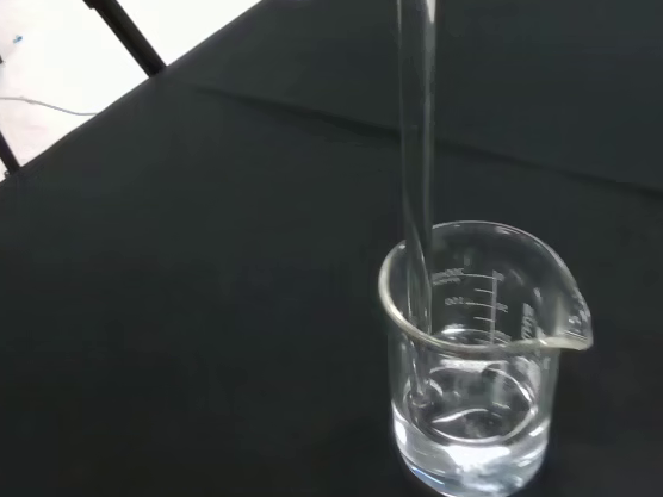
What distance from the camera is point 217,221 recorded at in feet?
1.487

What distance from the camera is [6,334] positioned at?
0.397 m

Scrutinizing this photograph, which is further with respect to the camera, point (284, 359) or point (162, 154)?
point (162, 154)

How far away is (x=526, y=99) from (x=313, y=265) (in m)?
0.218

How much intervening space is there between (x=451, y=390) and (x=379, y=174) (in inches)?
8.13

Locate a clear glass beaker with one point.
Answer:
(475, 361)

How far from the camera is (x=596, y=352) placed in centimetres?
35.2

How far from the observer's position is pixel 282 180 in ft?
1.571

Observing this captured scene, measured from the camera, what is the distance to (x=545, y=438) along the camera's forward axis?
299 mm

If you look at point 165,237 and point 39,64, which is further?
point 39,64

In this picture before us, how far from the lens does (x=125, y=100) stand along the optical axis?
22.78 inches

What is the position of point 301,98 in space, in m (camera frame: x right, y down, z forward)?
(-0.023, -0.115, 0.556)

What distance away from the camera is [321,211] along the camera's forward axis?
451 mm

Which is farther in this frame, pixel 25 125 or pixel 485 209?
pixel 25 125

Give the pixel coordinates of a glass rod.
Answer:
(414,132)

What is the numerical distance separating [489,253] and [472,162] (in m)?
0.194

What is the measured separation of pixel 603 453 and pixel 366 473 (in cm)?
10.0

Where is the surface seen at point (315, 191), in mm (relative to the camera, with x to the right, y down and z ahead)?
(-10, -37, 467)

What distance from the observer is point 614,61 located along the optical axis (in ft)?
1.808
